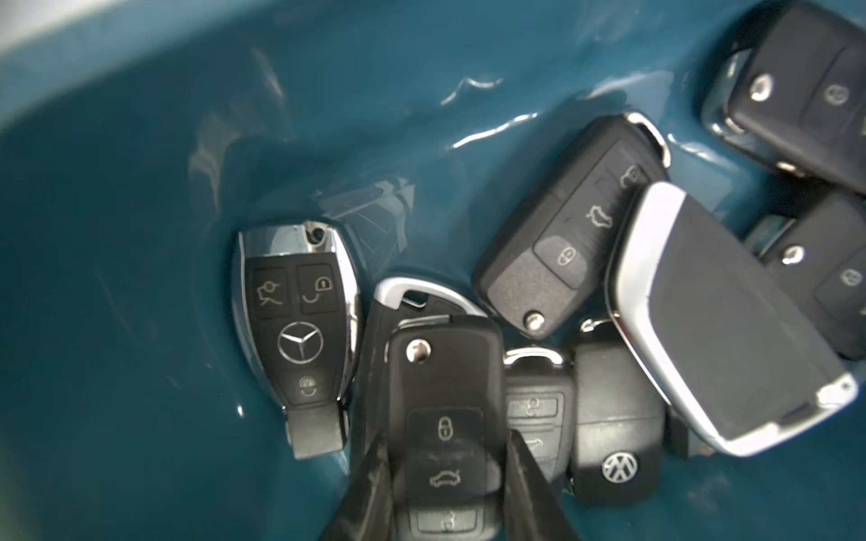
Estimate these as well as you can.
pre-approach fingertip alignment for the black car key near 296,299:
41 mm left; 42 mm up
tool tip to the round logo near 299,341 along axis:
7 mm
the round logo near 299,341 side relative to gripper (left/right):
Left
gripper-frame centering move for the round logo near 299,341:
41 mm left; 31 mm up
